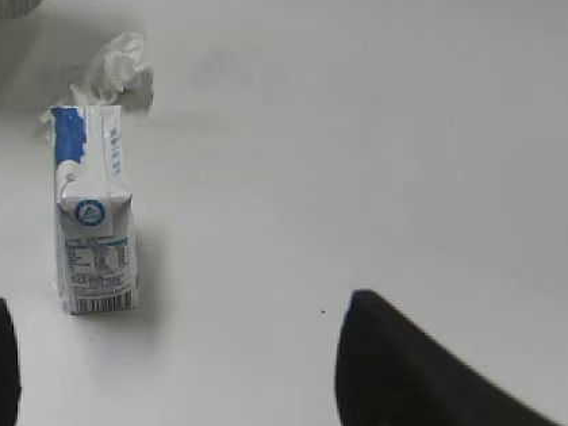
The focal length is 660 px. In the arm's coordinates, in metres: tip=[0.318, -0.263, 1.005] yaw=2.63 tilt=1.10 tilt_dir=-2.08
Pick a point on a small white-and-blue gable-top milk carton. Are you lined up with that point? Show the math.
Small white-and-blue gable-top milk carton: pixel (92, 211)
Where the gripper would land, going straight down: below the picture
Error right in the picture ≈ -0.036 m
Error up in the picture ≈ 0.125 m
Picture right, in the arm's axes = (cos(yaw), sin(yaw)) = (cos(2.63), sin(2.63)) = (-0.872, 0.490)
Picture up, in the arm's axes = (-sin(yaw), cos(yaw)) = (-0.490, -0.872)
Move = error right × picture right + error up × picture up = -0.036 × (-0.872, 0.490) + 0.125 × (-0.490, -0.872) = (-0.030, -0.127) m
Goal = tip + move = (0.318, -0.263) + (-0.030, -0.127) = (0.288, -0.390) m
Length of the move = √((-0.030)² + (-0.127)²) = 0.130 m
Lined up (within 0.02 m)? 0.130 ≥ 0.02, so no
